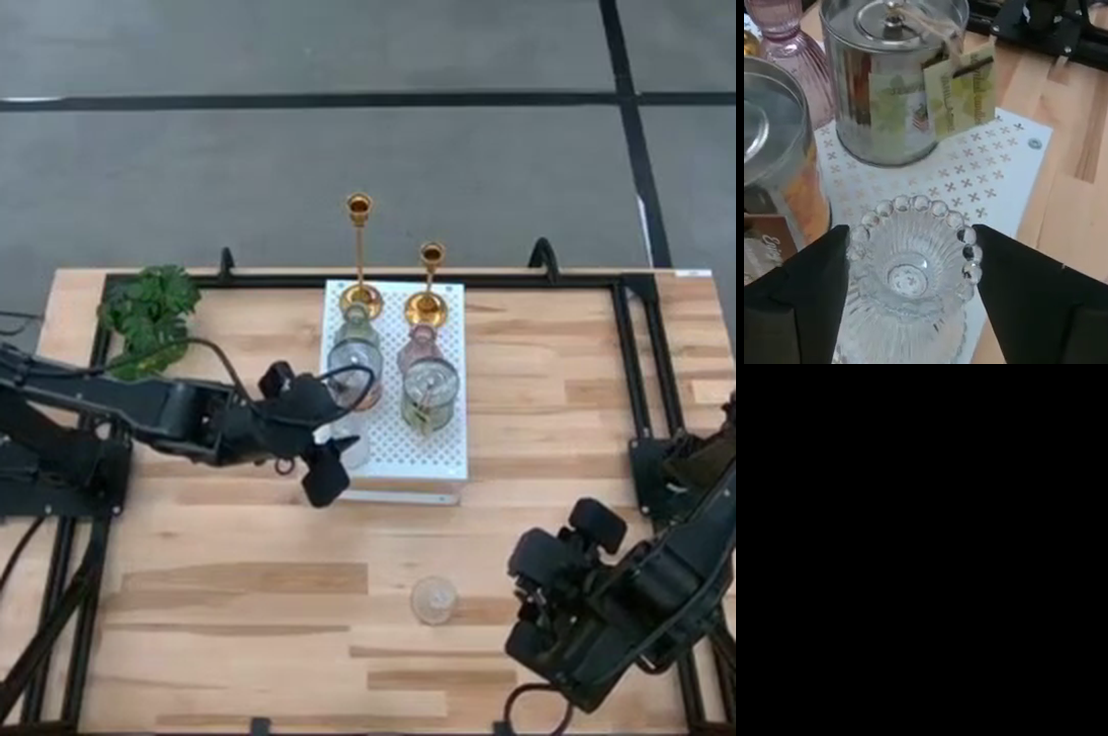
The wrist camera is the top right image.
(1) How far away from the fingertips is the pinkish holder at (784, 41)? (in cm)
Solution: approx. 16.4cm
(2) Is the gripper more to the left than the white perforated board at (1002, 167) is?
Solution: yes
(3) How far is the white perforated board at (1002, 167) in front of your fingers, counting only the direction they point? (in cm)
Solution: approx. 13.6cm
